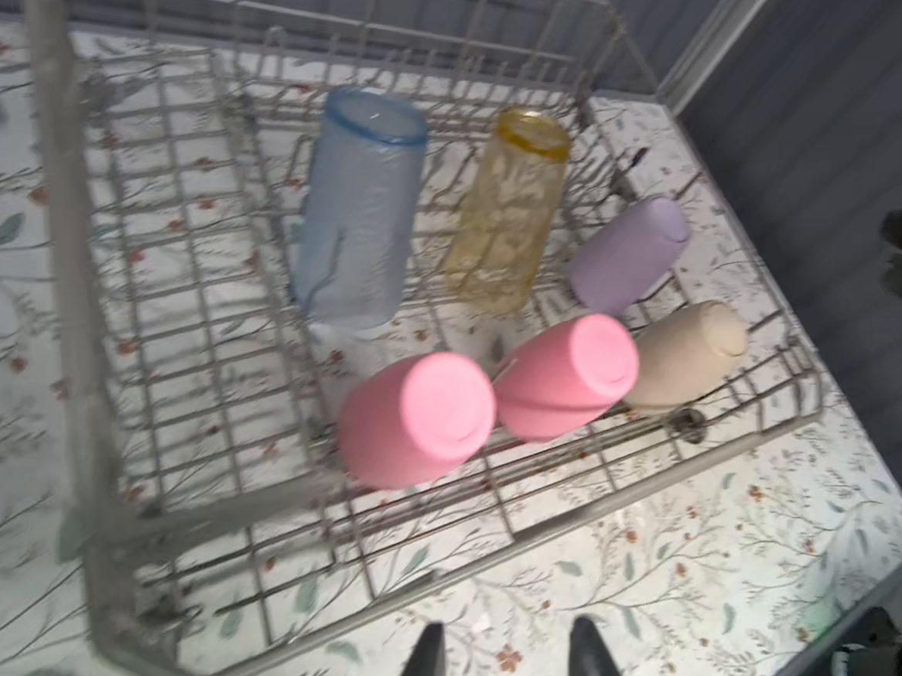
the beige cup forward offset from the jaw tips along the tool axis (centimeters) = 32.0
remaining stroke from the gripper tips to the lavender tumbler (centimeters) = 39.8
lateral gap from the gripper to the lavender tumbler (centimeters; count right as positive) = 11.5
